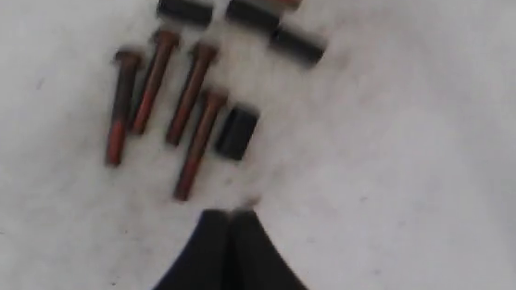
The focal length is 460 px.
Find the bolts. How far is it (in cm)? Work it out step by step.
Location: (192, 91)
Endpoints: (166, 141), (208, 44)
Size in pixels = sqrt((208 - 166)^2 + (141 - 44)^2) = 106 px
True size: about 6.3 cm
Depth = focal length * true size / size in pixels = 460 * 6.3 / 106 = 27.3 cm
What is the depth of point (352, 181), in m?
0.288
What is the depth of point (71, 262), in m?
0.243
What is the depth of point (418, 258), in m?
0.292
